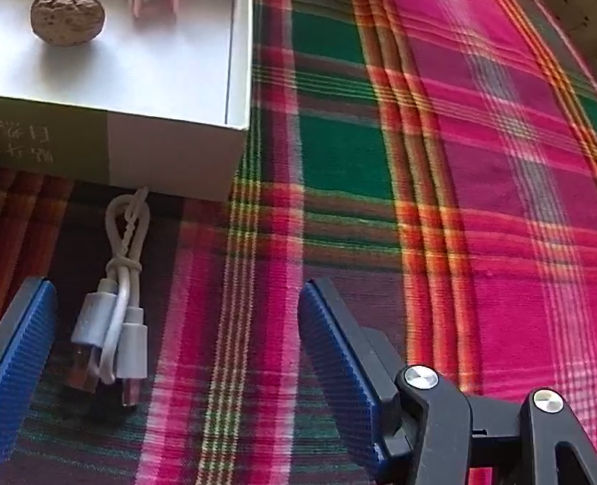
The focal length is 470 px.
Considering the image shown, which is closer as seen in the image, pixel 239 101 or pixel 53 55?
pixel 239 101

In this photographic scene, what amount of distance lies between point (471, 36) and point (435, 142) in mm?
112

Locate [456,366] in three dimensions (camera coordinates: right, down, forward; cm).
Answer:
(5.3, 4.1, 14.6)

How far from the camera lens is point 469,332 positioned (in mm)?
153

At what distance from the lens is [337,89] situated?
0.626 feet

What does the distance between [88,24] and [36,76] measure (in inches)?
1.12

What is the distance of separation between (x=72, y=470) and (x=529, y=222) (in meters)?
0.190

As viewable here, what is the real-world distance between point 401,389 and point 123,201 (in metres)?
0.096

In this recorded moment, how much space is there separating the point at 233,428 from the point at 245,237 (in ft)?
0.191

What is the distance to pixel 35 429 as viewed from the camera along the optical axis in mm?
99

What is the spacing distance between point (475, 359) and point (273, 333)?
0.072 meters

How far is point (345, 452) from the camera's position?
0.122 metres

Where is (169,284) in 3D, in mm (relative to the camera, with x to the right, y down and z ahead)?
(-36, 12, 130)

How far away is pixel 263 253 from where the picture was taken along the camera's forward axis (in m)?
0.144

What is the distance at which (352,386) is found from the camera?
86mm

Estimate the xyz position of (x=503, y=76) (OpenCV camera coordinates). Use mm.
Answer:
(125, -88, 243)

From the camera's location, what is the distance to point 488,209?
7.22 inches

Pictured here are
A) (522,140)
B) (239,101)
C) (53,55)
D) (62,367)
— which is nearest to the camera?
(62,367)

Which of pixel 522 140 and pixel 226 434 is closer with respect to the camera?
pixel 226 434

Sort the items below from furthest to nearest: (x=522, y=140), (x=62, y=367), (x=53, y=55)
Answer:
(x=522, y=140)
(x=53, y=55)
(x=62, y=367)

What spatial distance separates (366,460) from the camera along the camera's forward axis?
7.7 cm

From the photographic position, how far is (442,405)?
0.078m

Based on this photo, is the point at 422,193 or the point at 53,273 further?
the point at 422,193
